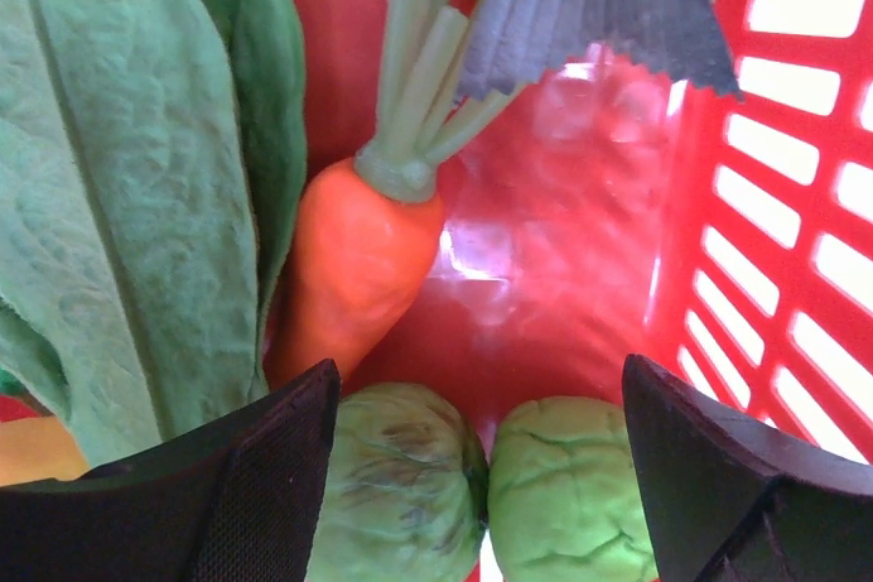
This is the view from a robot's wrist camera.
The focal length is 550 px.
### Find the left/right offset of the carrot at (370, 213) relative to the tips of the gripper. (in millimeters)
From here, 30 mm to the left.

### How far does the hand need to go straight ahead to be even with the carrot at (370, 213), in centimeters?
I'd say 2.6 cm.

